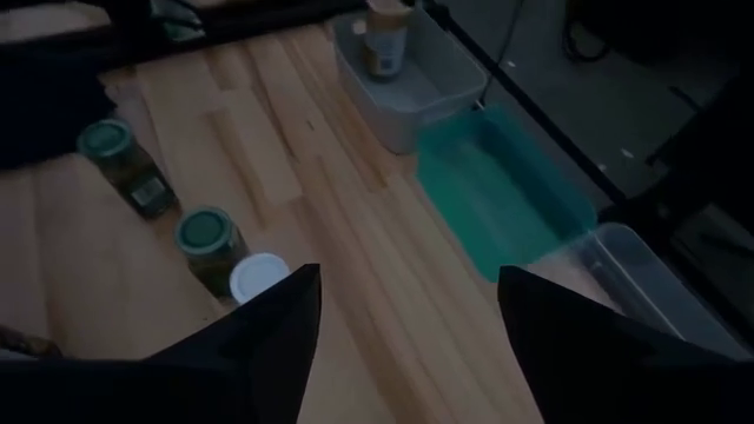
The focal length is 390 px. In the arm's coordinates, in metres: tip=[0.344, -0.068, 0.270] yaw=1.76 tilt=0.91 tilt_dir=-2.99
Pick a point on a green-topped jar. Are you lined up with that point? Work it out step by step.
Green-topped jar: pixel (106, 141)
Going straight down, the gripper lands at: (375, 396)
Error right in the picture ~ -0.249 m
Error up in the picture ~ 0.192 m
Picture right, in the arm's axes = (cos(yaw), sin(yaw)) = (cos(1.76), sin(1.76)) = (-0.188, 0.982)
Picture up, in the arm's axes = (-sin(yaw), cos(yaw)) = (-0.982, -0.188)
Move = error right * picture right + error up * picture up = -0.249 * (-0.188, 0.982) + 0.192 * (-0.982, -0.188) = (-0.142, -0.281) m
New position = tip + move = (0.344, -0.068) + (-0.142, -0.281) = (0.202, -0.349) m
Length of the move = sqrt((-0.142)**2 + (-0.281)**2) = 0.315 m
Lined up (within 0.02 m)? 0.315 >= 0.02, so no
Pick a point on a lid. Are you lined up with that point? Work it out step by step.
Lid: pixel (260, 271)
Going straight down, the gripper lands at: (375, 396)
Error right in the picture ~ -0.093 m
Error up in the picture ~ 0.074 m
Picture right, in the arm's axes = (cos(yaw), sin(yaw)) = (cos(1.76), sin(1.76)) = (-0.188, 0.982)
Picture up, in the arm's axes = (-sin(yaw), cos(yaw)) = (-0.982, -0.188)
Move = error right * picture right + error up * picture up = -0.093 * (-0.188, 0.982) + 0.074 * (-0.982, -0.188) = (-0.055, -0.105) m
New position = tip + move = (0.344, -0.068) + (-0.055, -0.105) = (0.289, -0.173) m
Length of the move = sqrt((-0.055)**2 + (-0.105)**2) = 0.119 m
Lined up (within 0.02 m)? 0.119 >= 0.02, so no
